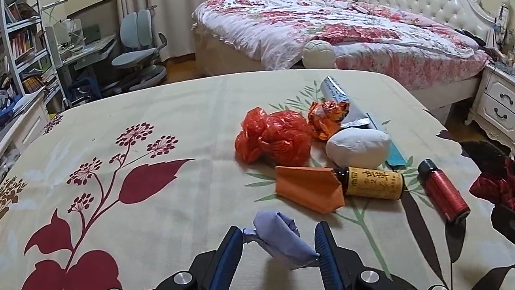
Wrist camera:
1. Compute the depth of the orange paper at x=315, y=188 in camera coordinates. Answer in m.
0.187
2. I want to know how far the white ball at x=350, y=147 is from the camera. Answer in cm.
20.6
